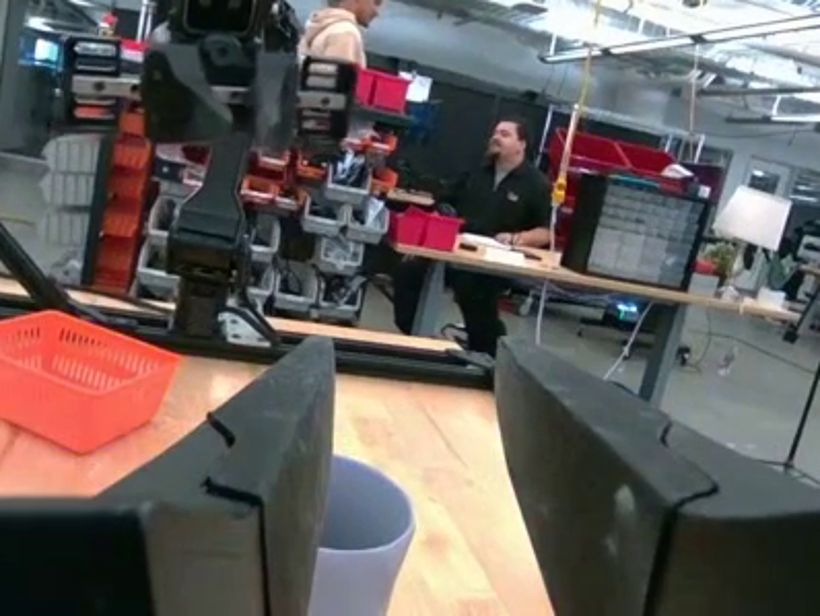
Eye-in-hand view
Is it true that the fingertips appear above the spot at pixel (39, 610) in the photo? yes
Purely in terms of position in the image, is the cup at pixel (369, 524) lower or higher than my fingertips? lower
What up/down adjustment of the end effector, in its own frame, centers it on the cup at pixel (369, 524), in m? down: 0.200 m
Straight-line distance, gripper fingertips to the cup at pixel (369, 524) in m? 0.268 m
